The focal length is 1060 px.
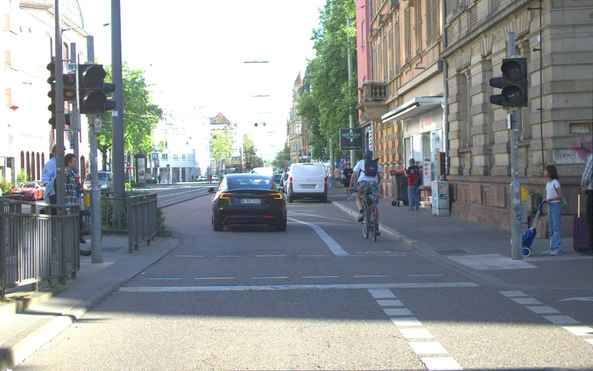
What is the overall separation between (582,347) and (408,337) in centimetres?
148

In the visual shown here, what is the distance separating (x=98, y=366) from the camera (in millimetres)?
7958

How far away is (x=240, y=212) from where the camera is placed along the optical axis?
25.4 metres

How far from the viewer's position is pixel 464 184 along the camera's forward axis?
30.2 m

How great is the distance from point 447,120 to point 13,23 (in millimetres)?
51470

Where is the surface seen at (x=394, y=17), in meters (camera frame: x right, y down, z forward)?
(4.42, -7.21, 46.73)

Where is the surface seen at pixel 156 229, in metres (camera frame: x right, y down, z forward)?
(-2.64, 0.90, 20.28)

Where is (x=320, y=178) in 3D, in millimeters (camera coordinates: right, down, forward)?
(1214, -129, 49716)

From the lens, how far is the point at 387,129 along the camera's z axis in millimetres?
54574

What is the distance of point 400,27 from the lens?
4601 cm

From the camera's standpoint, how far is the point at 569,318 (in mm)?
10079

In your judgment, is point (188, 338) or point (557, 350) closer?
point (557, 350)

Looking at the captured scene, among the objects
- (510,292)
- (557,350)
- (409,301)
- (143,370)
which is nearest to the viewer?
(143,370)

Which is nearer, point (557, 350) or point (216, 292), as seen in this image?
point (557, 350)

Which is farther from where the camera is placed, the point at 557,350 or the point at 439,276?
the point at 439,276

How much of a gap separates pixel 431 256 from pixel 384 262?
178 centimetres

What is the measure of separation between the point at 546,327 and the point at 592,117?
36.0ft

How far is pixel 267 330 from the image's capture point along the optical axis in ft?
31.4

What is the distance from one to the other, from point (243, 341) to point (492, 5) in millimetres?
18504

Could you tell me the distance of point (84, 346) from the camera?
8714mm

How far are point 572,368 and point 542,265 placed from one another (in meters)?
7.80

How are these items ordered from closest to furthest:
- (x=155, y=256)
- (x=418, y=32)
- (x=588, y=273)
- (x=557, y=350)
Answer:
(x=557, y=350), (x=588, y=273), (x=155, y=256), (x=418, y=32)

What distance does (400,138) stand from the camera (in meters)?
47.3
